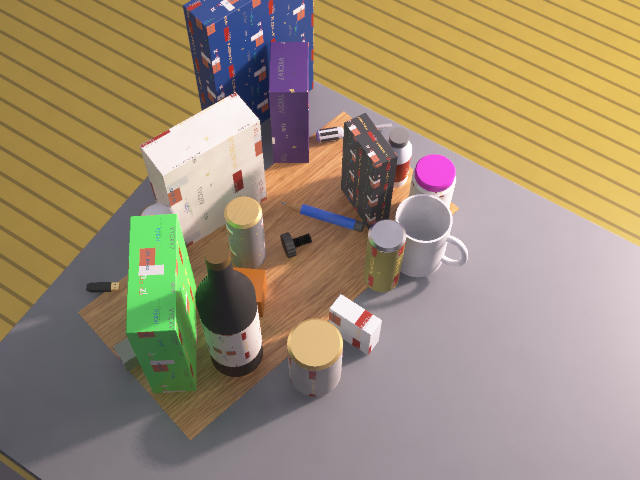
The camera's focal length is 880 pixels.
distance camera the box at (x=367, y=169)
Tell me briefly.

The box at (x=367, y=169) is at a depth of 1.26 metres.

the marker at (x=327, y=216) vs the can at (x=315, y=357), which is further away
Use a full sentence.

Of the pair the marker at (x=327, y=216) and the can at (x=315, y=357), the one farther out is the marker.

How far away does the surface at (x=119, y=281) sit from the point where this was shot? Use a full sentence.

Relative to the camera, the surface at (x=119, y=281) sits at a depth of 1.33 metres.

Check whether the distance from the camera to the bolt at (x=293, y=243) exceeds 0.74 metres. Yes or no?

yes

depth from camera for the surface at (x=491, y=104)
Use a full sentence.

Seen from the camera, the surface at (x=491, y=104) lies at a depth of 2.29 metres.

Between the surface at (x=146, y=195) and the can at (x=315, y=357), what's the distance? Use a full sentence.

A straight line from the surface at (x=146, y=195) to the can at (x=315, y=357) would be 0.43 metres long.

